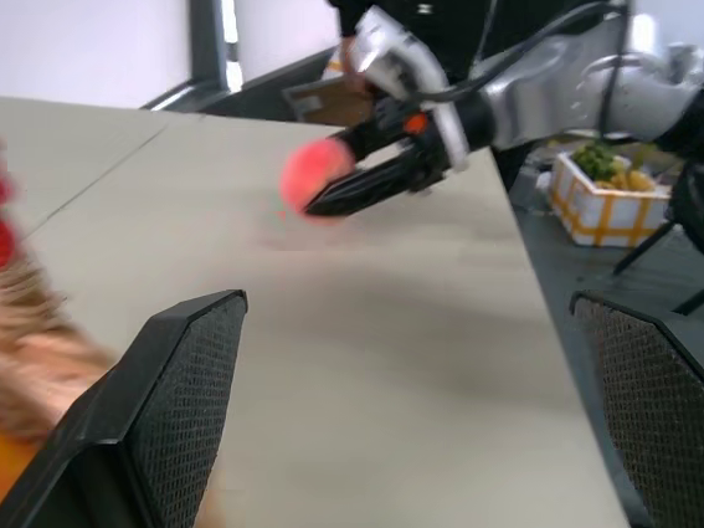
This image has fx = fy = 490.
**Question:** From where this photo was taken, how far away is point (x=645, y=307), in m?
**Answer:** 0.082 metres

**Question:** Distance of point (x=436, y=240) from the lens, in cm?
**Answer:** 40.1 centimetres

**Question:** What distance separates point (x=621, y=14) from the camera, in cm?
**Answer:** 28.2 centimetres

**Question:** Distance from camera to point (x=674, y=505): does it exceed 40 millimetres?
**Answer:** yes

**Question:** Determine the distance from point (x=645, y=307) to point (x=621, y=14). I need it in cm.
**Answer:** 27.4 centimetres

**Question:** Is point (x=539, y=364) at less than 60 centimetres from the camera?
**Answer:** yes

